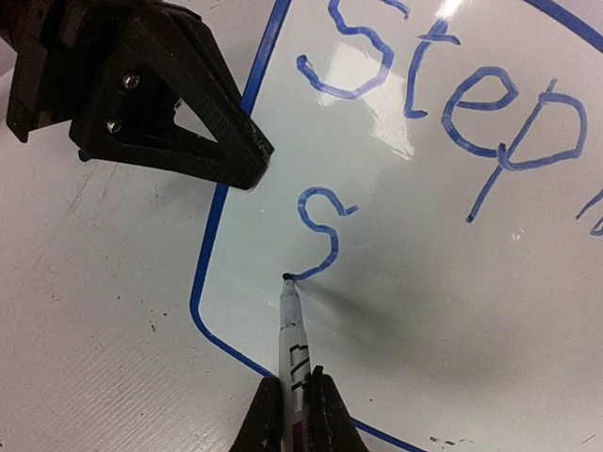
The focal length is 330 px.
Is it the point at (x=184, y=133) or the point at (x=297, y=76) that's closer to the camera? The point at (x=297, y=76).
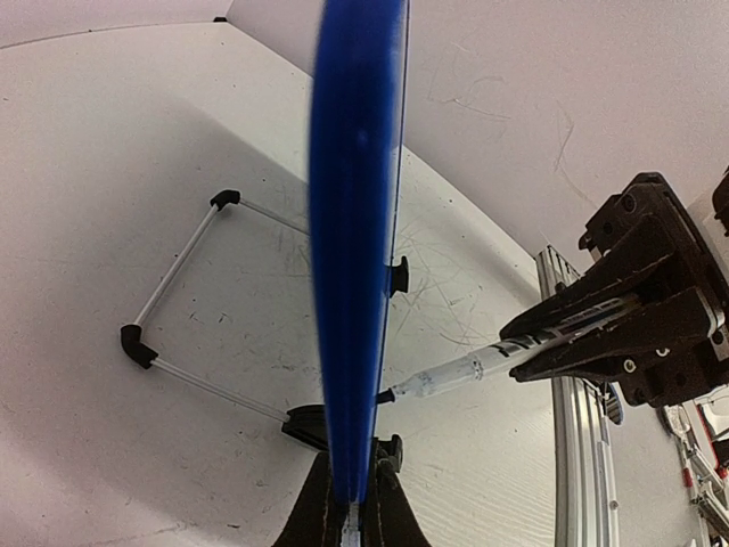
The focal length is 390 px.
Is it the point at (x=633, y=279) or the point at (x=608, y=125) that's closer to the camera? The point at (x=633, y=279).
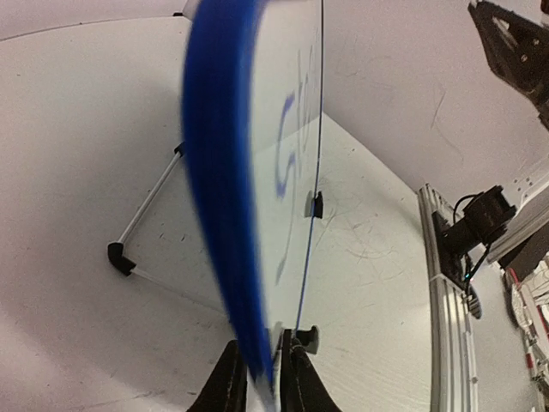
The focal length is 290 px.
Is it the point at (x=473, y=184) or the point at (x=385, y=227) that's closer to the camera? The point at (x=385, y=227).
